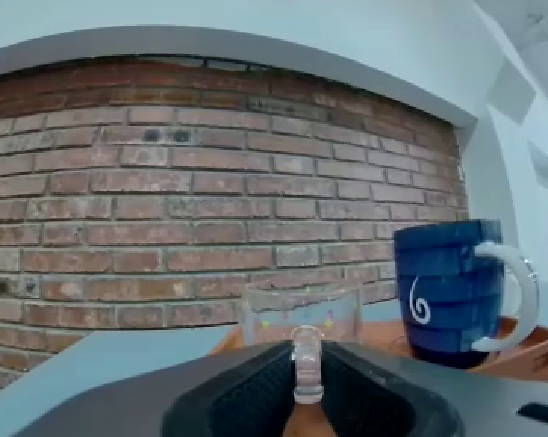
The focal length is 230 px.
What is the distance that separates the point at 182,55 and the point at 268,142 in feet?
1.179

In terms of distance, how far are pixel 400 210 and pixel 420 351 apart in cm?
61.9

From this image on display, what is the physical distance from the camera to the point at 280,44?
1.644ft

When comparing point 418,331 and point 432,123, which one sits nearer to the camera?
point 418,331

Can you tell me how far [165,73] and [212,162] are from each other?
0.979ft

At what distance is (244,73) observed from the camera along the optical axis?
0.600 metres

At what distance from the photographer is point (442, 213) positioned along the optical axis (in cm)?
69.9

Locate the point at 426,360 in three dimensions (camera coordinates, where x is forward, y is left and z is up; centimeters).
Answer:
(11.1, -9.6, -9.1)

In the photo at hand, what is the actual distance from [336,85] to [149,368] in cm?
84.6

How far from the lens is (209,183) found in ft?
1.715

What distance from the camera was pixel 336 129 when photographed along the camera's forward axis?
0.641 m

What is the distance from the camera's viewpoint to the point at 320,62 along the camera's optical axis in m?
0.556

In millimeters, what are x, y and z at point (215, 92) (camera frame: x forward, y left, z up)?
(569, 158, 331)

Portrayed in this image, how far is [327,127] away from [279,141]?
16.1cm

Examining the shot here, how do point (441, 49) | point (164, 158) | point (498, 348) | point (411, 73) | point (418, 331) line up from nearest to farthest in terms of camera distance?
point (498, 348) → point (418, 331) → point (164, 158) → point (411, 73) → point (441, 49)

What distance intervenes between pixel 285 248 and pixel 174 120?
1.357 feet

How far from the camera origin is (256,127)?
22.74 inches

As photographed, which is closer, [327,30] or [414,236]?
[414,236]

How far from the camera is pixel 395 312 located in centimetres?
45.8

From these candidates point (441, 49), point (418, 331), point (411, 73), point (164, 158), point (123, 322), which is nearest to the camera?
point (418, 331)

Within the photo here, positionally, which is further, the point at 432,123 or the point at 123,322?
the point at 432,123

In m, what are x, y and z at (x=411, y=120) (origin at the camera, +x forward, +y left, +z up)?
(0.741, -0.504, 0.381)

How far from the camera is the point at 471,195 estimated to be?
0.743 meters
